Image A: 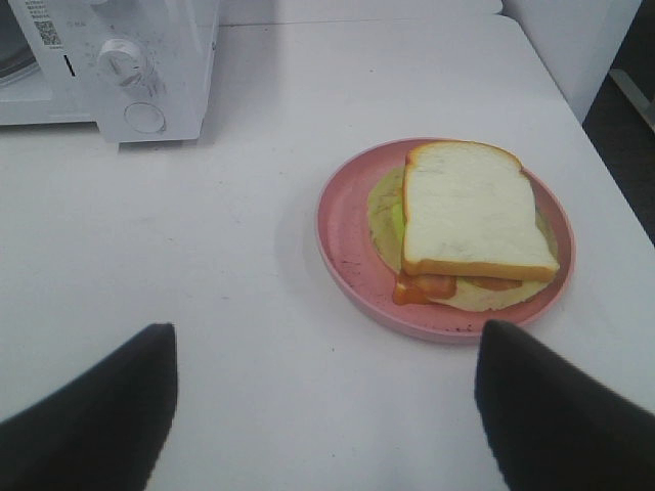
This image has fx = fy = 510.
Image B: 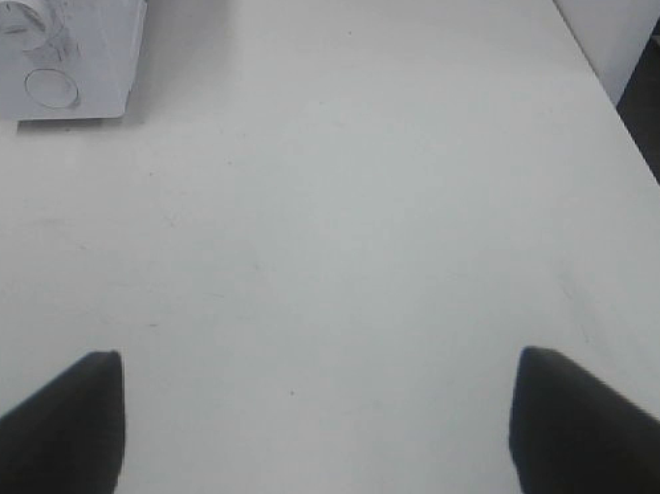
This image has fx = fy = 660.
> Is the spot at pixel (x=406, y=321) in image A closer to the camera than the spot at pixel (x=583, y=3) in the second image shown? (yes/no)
Yes
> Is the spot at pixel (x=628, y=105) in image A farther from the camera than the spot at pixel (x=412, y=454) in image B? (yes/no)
Yes
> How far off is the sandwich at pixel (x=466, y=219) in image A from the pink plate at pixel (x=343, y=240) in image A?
Around 0.106 m
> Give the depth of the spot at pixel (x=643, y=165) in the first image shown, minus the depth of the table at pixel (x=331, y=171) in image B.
1.132 m
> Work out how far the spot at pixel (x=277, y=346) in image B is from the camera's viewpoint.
Around 0.401 m
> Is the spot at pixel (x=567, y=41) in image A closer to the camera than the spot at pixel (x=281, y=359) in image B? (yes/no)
No
